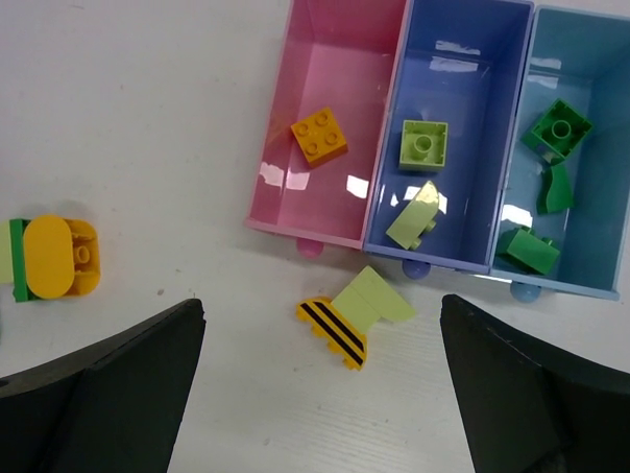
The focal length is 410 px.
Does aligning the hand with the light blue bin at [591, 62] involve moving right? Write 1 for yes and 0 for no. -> 1
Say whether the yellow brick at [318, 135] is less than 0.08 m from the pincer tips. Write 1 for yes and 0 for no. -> 0
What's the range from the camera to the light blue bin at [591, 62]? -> 0.285 m.
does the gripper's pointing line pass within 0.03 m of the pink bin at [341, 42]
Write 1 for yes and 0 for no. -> 1
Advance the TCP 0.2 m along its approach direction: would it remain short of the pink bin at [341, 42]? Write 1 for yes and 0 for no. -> 1
